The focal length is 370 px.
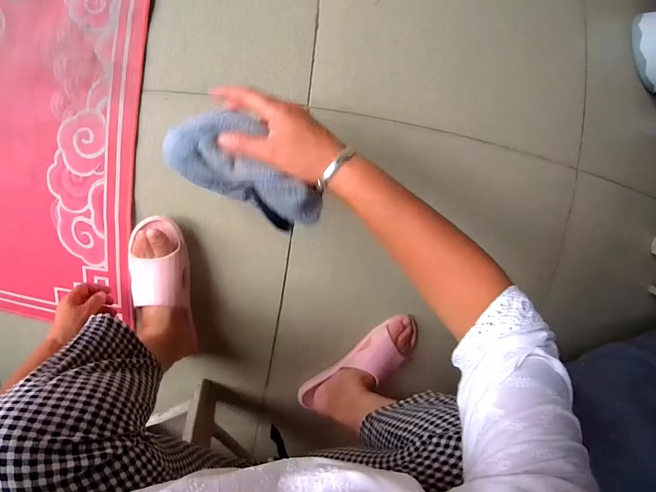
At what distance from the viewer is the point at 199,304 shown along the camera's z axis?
0.571m

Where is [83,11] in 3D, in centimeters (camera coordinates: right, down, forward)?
(-34.9, -34.9, 37.5)

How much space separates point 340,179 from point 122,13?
0.408 meters

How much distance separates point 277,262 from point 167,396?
0.482m

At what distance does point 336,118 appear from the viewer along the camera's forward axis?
521 mm

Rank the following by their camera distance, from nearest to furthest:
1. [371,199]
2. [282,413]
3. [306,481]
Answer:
1. [306,481]
2. [371,199]
3. [282,413]

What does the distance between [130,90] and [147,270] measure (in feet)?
0.872

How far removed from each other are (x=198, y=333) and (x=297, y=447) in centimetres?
35.9

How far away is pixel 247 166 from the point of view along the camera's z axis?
338 millimetres

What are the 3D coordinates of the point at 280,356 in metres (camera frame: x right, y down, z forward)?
(-0.080, 0.199, 0.641)

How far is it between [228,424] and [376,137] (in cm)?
58.4

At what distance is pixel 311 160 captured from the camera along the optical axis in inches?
13.29

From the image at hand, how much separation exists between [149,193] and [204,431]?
0.405 meters

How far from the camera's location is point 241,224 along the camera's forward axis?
0.548 metres

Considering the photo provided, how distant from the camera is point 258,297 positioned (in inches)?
23.34

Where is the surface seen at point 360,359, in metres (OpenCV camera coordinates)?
(0.061, 0.195, 0.620)

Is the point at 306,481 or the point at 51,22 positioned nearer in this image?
the point at 306,481

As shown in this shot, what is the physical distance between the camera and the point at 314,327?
2.084ft

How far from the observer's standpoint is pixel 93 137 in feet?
1.464

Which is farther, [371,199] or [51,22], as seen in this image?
[51,22]

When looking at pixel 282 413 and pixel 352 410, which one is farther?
pixel 282 413

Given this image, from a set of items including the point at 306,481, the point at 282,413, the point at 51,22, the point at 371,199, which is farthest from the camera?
the point at 282,413

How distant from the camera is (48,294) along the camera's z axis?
0.504 metres
